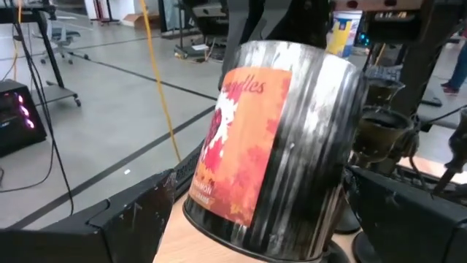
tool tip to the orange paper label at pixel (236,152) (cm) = 2.0
